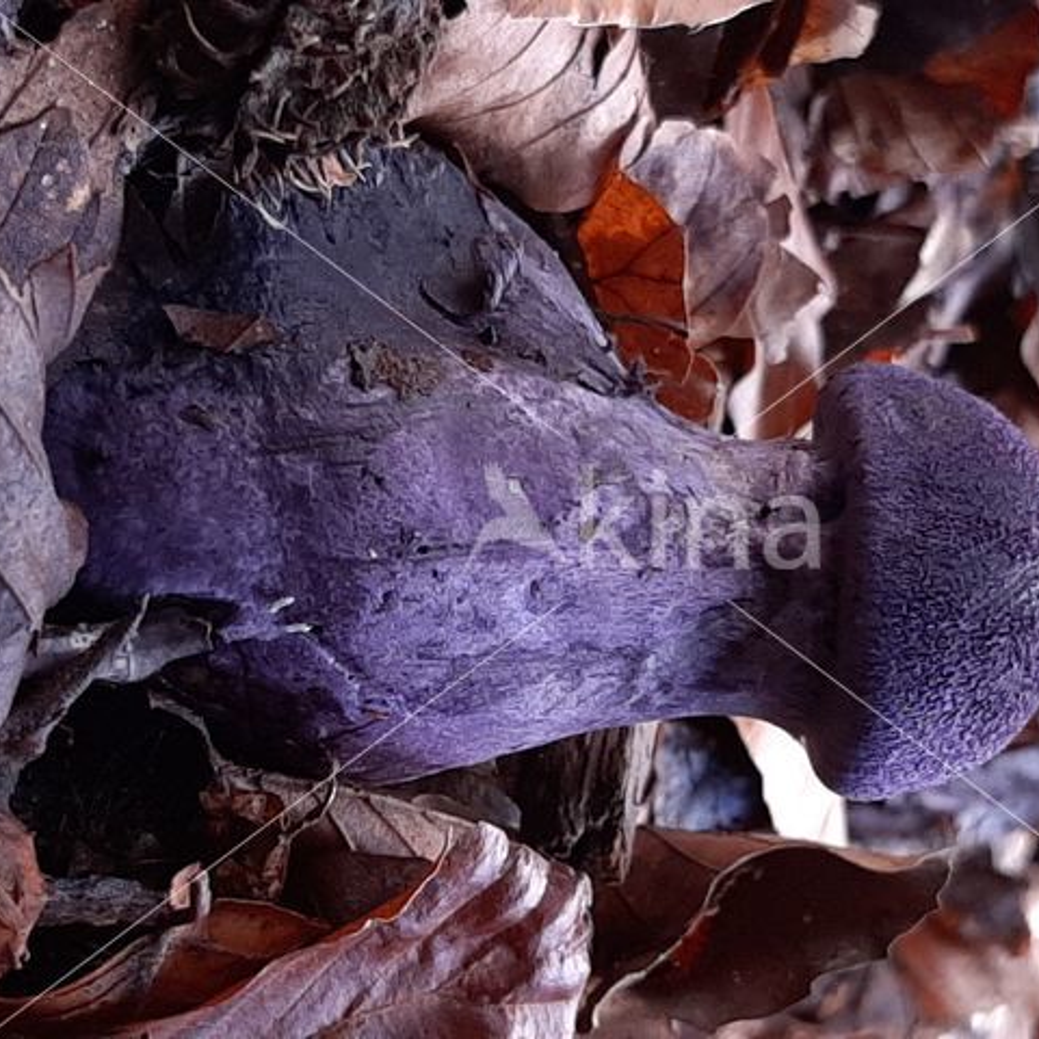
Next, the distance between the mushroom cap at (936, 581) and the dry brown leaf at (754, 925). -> 6.6 centimetres.
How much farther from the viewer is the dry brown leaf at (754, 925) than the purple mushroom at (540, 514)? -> 5.9 centimetres.
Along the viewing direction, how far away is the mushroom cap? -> 18.2 centimetres.
